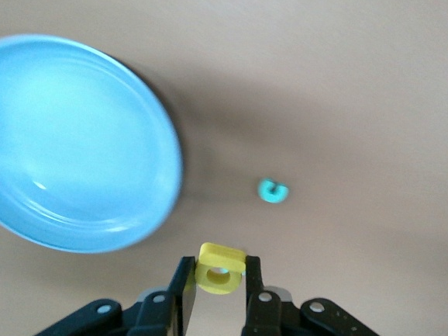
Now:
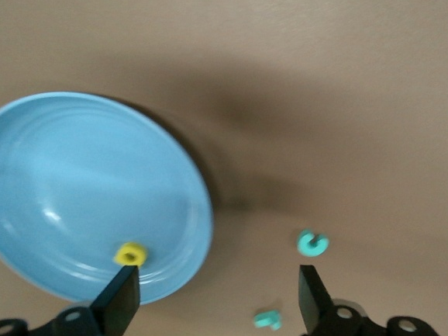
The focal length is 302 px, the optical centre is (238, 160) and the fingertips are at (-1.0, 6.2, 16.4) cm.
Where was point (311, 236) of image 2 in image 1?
[271, 184]
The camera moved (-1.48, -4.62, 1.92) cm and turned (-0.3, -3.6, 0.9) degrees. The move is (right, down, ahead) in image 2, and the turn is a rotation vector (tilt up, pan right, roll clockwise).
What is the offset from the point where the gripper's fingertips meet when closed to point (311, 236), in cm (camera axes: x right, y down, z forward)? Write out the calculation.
In image 1: (271, 184)
Lens distortion: small
Corrected for the turn = (271, 184) rotated by (0.3, 3.6, -0.9) degrees = (291, 182)
Parallax in y = 182 - 236 = -54 px
Pixels from centre = 182 - 160 = 22 px
Depth = (focal length * move down - pixels from centre * move ahead) / parallax = (302 * (-4.62) - 22 * 1.92) / (-54) = (-1395.24 - 42.24) / (-54) = -1437.48 / (-54) = 26.6 cm
Right of the camera = (x - centre x) * depth / focal length = (311 - 238) * 26.6 / 302 = 6.4 cm
Down from the camera = (y - centre y) * depth / focal length = (236 - 160) * 26.6 / 302 = 6.7 cm
Offset = (right, down, depth) - fingertips = (6.4, 6.7, 26.6) - (-1.0, 6.2, 16.4) = (7.4, 0.5, 10.2) cm
Between the fingers? no
